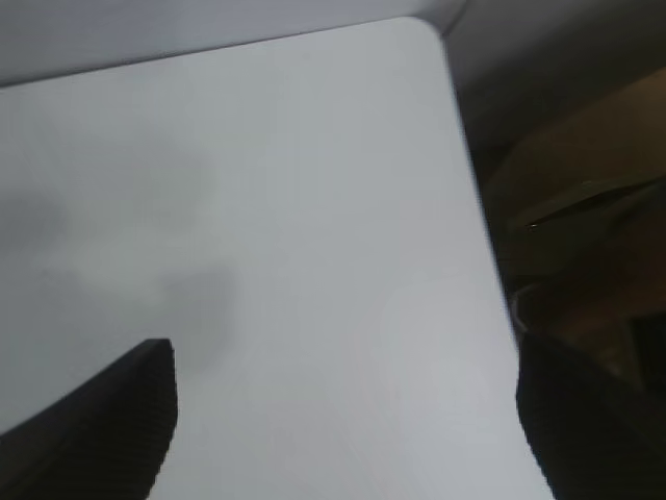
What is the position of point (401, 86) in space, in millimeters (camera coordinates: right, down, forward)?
(51, -119, 421)

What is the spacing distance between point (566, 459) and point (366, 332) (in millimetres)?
280

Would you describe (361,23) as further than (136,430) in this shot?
Yes

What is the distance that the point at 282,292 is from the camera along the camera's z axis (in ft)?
1.237

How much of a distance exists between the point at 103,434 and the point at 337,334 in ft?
0.958

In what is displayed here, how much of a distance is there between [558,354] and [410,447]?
288mm

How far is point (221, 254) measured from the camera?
37.7 centimetres

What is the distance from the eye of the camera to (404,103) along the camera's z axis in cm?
41.7

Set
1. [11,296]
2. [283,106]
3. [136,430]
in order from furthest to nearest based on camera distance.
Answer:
[283,106] > [11,296] > [136,430]

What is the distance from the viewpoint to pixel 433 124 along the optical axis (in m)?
0.415

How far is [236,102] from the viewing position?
1.327 ft

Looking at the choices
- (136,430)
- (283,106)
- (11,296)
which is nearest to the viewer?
(136,430)

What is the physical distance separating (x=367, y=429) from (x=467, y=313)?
0.109 metres

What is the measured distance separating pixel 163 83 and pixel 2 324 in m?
0.200

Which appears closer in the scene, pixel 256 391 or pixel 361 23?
pixel 256 391

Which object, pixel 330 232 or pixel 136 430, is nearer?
pixel 136 430

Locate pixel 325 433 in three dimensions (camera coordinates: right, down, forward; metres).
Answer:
(-0.008, 0.132, 0.362)

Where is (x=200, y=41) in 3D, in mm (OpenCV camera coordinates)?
(-101, -147, 401)

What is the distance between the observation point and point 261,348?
14.51 inches

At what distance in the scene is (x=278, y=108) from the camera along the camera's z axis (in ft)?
1.333

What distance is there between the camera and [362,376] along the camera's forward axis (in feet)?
1.220

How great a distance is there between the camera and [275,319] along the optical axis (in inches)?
14.69

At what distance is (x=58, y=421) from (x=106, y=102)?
35.8 centimetres
